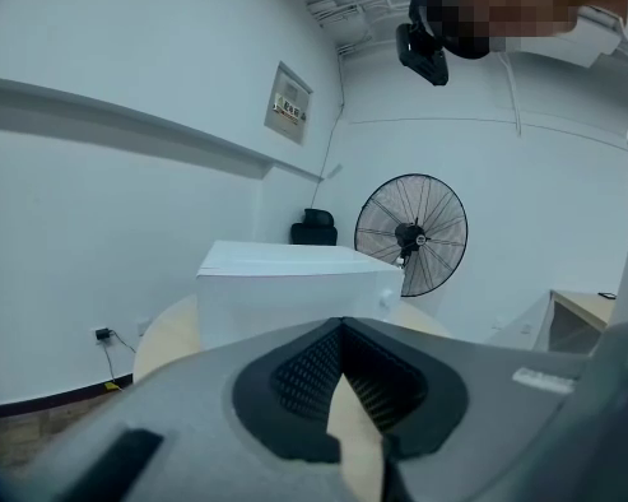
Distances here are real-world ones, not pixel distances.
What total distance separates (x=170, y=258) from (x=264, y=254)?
882 millimetres

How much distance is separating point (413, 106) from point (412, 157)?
52.0cm

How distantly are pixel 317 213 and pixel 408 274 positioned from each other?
3.086ft

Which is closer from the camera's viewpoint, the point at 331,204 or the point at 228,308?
the point at 228,308

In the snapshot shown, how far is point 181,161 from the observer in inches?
35.87

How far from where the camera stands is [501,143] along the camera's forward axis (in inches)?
38.69

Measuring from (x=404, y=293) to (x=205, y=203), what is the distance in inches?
55.21

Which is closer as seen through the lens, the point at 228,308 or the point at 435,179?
the point at 228,308

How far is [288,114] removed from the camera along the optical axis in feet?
4.229

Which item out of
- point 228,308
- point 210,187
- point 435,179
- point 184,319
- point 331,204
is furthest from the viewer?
point 331,204

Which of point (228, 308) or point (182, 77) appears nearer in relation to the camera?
point (228, 308)

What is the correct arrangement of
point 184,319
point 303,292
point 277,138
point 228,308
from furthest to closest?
point 277,138 → point 184,319 → point 303,292 → point 228,308

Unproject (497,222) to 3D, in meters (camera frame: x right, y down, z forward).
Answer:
(1.459, -0.189, 1.128)

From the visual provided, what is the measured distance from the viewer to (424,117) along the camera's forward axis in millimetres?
1297

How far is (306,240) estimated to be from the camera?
1652 mm

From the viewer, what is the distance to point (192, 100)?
720mm

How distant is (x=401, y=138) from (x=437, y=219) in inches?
37.19

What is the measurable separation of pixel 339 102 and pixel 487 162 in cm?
160.8

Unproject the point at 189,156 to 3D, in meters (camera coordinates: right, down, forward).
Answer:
(-0.732, -0.520, 0.935)

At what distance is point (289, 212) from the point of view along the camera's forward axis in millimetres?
1615

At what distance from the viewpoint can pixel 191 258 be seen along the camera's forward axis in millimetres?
1110

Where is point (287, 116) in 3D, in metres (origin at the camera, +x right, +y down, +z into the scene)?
(-0.233, -1.038, 1.284)

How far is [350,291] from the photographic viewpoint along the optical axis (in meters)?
0.407
